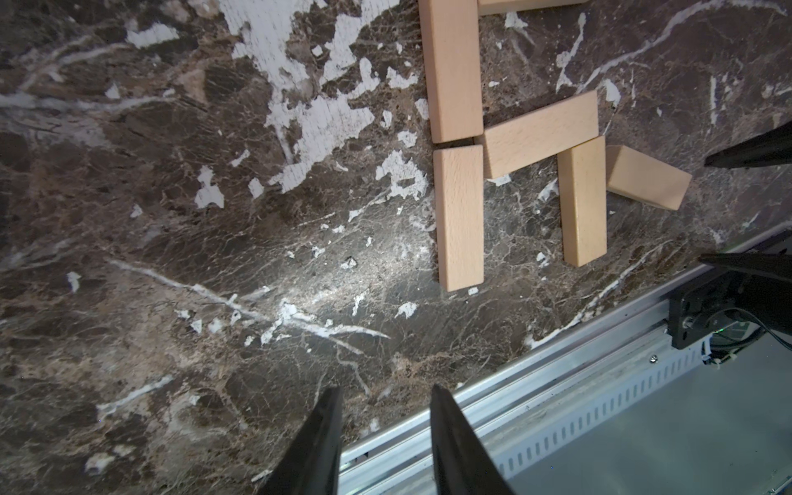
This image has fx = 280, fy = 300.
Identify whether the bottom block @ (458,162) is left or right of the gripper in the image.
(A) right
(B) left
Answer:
A
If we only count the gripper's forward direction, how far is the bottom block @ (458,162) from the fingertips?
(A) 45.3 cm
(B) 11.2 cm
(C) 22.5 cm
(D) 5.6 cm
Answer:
B
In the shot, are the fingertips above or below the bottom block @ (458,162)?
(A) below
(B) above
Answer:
A
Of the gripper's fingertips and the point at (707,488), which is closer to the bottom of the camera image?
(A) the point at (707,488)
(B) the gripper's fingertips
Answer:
A
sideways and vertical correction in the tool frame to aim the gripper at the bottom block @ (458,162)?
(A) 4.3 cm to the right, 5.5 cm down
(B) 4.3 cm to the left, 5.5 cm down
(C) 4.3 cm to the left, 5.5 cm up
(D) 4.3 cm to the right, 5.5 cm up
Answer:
D
